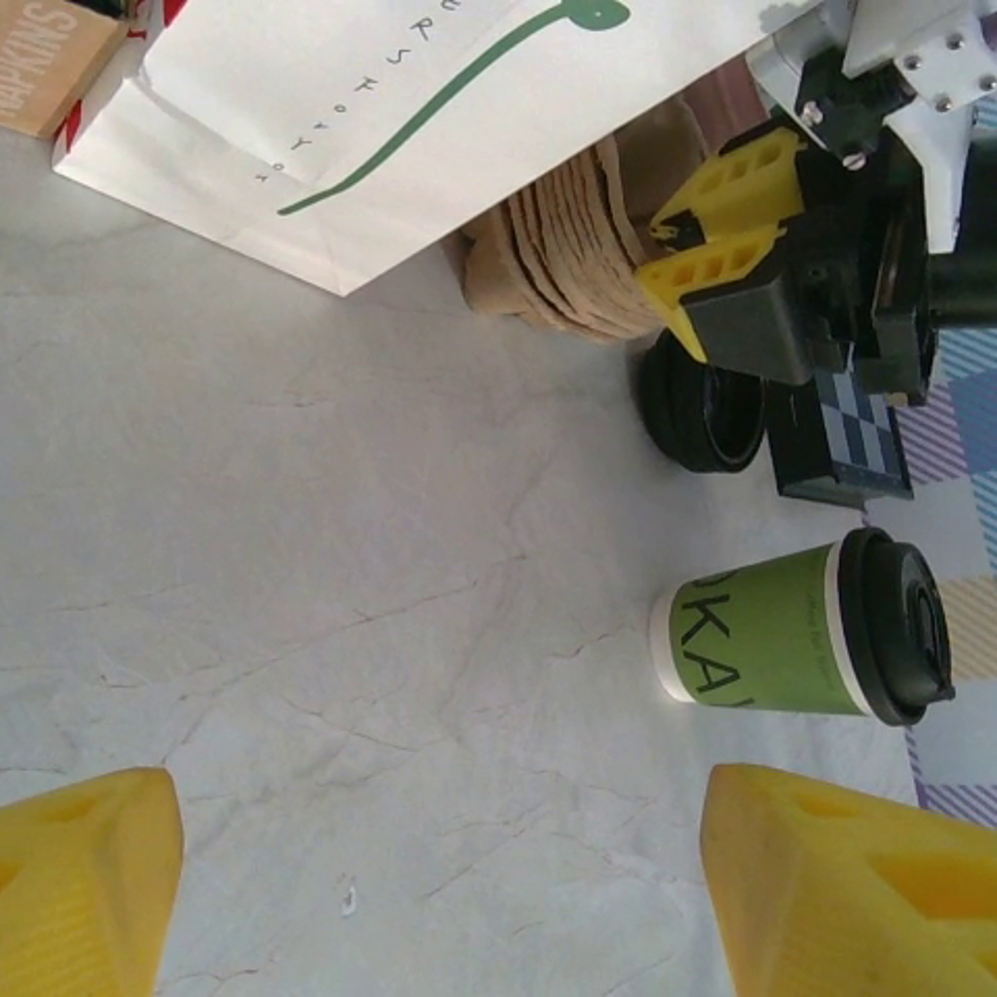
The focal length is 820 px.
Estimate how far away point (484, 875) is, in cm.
30.7
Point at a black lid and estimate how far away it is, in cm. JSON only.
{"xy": [894, 617], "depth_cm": 33.9}
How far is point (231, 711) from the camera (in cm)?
24.8
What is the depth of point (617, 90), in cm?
21.7
